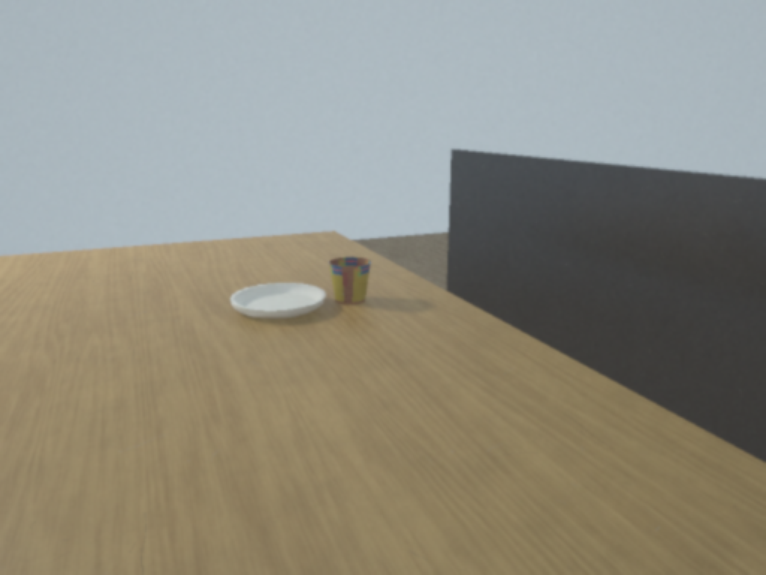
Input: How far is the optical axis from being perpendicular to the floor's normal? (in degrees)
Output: 16 deg
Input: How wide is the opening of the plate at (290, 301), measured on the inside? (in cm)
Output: 13 cm
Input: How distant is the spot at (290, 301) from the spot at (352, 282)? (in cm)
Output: 10 cm
